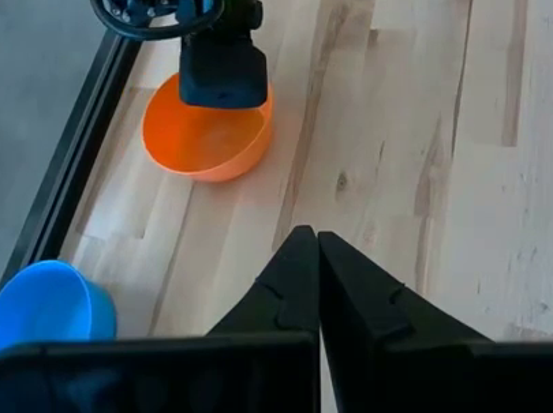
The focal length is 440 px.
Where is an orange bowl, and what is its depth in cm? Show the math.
Pixel: (205, 142)
Endpoints: (142, 120), (269, 139)
Size in pixels = √((269 − 142)² + (139 − 120)²) = 128 px
Physical size ≈ 12.3 cm
Depth = focal length × physical size ÷ size in pixels = 440 × 12.3 ÷ 128 = 42.3 cm
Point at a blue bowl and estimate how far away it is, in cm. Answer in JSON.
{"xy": [51, 306], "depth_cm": 41.6}
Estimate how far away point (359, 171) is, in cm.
37.0
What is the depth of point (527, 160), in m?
0.326
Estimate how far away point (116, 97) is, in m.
0.502
